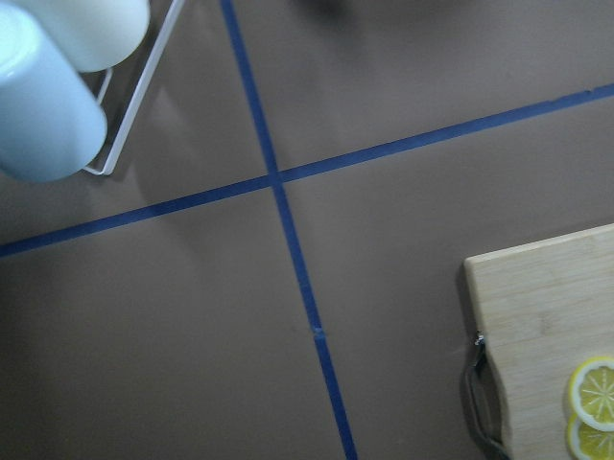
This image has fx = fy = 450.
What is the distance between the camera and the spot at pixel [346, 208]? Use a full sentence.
Relative to the camera, the spot at pixel [346, 208] sits at a depth of 372 millimetres.
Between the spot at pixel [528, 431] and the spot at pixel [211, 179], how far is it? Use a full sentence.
The spot at pixel [211, 179] and the spot at pixel [528, 431] sit about 335 millimetres from each other.
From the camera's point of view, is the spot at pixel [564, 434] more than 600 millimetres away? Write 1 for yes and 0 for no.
0
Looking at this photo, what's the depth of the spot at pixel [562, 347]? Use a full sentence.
The estimated depth of the spot at pixel [562, 347] from the camera is 363 millimetres.
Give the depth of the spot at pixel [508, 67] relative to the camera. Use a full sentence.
In this image, the depth of the spot at pixel [508, 67] is roughly 362 millimetres.
